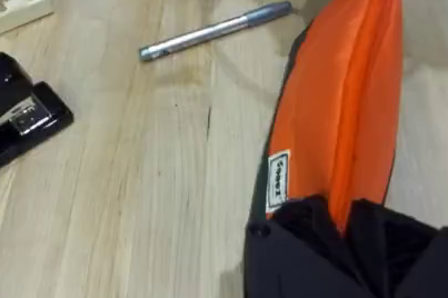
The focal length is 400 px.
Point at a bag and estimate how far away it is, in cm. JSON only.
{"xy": [345, 117], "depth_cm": 21.7}
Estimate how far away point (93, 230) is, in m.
0.276
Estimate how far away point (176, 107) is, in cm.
32.2
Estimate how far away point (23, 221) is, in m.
0.277
